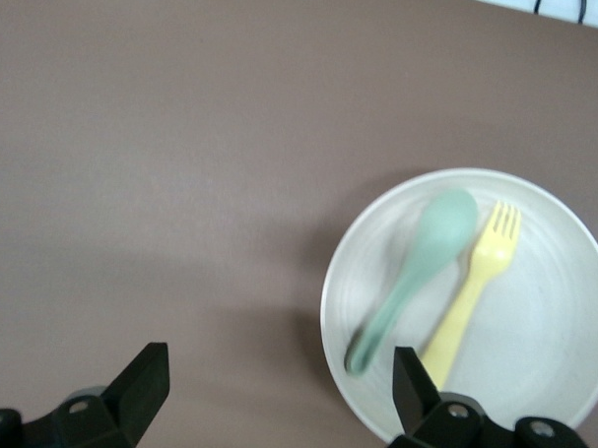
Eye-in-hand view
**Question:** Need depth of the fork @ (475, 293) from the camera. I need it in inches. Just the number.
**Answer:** 10.6

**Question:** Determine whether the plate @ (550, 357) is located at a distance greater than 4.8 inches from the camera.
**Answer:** yes

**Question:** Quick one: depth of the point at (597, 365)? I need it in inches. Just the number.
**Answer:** 10.1

